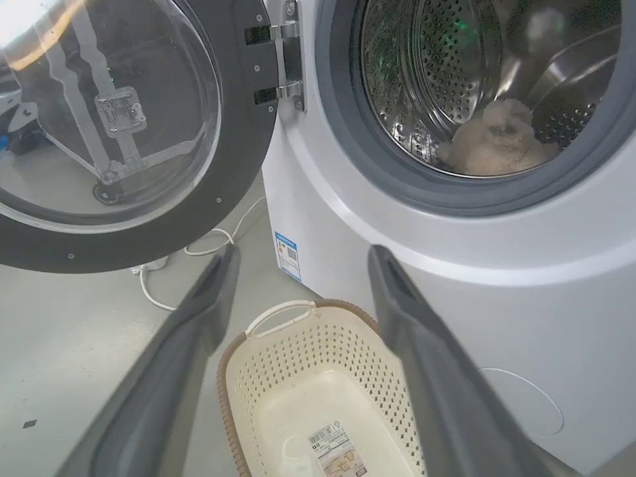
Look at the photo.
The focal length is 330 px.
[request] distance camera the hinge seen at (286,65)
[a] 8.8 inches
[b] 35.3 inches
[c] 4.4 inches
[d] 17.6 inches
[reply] [d]
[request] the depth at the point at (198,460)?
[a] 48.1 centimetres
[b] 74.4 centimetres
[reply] [a]
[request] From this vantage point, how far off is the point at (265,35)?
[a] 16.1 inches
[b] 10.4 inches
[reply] [a]
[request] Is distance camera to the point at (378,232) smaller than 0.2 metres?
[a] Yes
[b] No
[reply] [b]
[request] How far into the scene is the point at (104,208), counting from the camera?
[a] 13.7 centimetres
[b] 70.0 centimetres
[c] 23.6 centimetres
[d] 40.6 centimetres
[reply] [d]
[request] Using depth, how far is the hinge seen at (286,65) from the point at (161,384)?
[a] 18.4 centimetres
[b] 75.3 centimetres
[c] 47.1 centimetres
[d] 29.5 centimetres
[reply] [c]
